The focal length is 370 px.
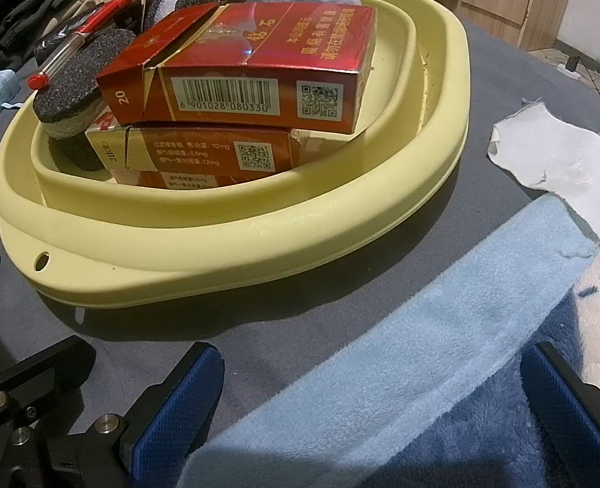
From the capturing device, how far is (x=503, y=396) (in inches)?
4.18

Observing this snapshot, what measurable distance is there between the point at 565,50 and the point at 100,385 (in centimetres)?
204.2

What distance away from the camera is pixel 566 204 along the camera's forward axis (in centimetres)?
14.5

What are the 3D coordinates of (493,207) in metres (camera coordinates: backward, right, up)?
(-0.152, 0.087, 0.017)

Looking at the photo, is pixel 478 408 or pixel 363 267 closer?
pixel 478 408

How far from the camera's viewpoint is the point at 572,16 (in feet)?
3.811

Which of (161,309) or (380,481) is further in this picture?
(161,309)

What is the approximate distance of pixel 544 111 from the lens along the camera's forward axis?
7.37 inches

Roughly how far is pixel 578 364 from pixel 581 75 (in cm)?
169.2

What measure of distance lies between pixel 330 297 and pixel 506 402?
0.247 ft

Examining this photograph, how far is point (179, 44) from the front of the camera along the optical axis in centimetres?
12.6

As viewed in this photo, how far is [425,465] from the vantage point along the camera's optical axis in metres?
0.099

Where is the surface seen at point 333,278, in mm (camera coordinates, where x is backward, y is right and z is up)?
(-143, 13, -13)

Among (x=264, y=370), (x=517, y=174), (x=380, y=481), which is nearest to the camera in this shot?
(x=380, y=481)

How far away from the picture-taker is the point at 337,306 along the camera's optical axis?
0.447ft

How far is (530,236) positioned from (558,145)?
7.6 centimetres

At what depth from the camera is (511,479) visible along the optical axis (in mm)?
89

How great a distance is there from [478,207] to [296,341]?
0.327 feet

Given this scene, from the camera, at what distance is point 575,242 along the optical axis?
13.3 cm

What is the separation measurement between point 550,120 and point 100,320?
0.264m

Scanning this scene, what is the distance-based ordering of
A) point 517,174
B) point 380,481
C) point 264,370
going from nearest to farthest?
point 380,481, point 264,370, point 517,174

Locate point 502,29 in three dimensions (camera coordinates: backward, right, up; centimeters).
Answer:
(-124.1, 83.3, 95.1)
